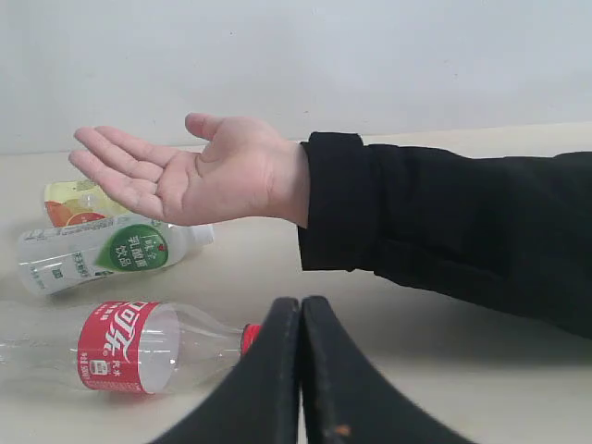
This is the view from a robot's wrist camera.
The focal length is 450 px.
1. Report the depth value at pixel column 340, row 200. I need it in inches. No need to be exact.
It's roughly 11 in from the lens.
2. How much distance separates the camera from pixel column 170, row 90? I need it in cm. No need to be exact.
About 65 cm from the camera.
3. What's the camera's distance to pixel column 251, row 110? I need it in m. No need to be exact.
It's roughly 0.66 m from the lens.
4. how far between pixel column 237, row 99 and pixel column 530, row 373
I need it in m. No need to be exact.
0.49 m
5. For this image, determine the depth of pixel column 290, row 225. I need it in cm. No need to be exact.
About 50 cm from the camera.
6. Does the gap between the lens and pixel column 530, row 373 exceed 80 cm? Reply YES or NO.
NO
